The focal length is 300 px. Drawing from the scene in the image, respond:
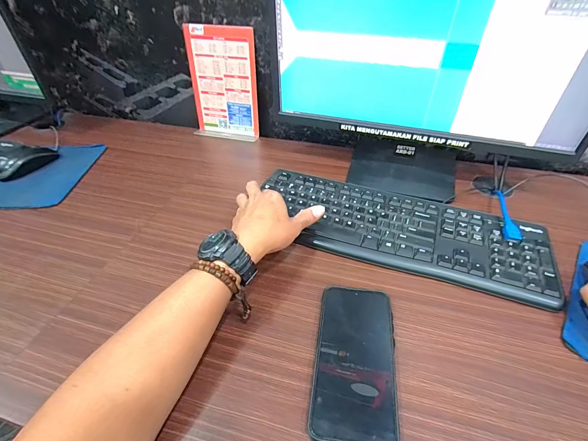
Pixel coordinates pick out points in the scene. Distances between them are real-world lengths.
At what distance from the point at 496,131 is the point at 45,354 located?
0.68 m

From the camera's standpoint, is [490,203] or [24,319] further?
[490,203]

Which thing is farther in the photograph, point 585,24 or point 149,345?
point 585,24

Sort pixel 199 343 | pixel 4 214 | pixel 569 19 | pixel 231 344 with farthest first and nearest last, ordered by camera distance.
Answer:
pixel 4 214, pixel 569 19, pixel 231 344, pixel 199 343

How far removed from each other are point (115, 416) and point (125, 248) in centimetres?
25.5

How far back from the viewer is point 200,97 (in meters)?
0.70

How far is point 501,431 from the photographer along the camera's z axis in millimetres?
262

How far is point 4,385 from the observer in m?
0.32

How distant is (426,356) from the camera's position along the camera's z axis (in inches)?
12.35

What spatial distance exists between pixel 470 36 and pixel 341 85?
0.639 feet

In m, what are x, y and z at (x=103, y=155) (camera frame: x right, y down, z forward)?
(-0.396, -0.135, 0.648)

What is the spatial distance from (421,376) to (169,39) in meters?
0.77

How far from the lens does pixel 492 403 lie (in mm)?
279

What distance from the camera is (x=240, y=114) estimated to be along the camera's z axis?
69.1 centimetres

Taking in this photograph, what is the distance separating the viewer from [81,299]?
38.4 cm

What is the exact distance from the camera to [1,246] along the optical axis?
0.42 m

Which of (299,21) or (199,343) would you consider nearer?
(199,343)

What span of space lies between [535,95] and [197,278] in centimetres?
51.6

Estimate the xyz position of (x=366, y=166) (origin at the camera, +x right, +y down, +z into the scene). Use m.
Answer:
(0.142, -0.105, 0.584)

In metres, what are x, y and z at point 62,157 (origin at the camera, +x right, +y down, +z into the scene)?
(-0.468, -0.127, 0.631)

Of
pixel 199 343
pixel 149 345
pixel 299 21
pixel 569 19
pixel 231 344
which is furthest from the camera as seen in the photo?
pixel 299 21

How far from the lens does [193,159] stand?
2.151 feet

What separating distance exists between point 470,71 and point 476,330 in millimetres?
359
